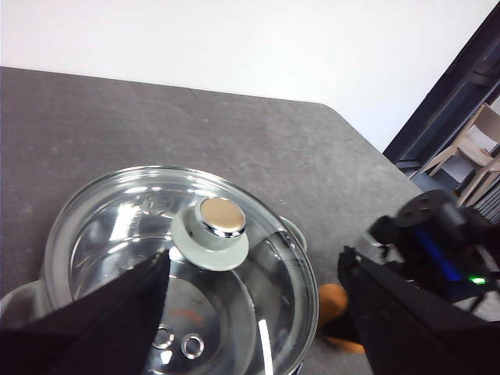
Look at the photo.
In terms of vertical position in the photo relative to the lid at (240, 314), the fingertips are further up.
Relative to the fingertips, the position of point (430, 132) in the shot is higher.
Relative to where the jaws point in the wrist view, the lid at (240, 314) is 21.1 centimeters down.
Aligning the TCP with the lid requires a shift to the left.
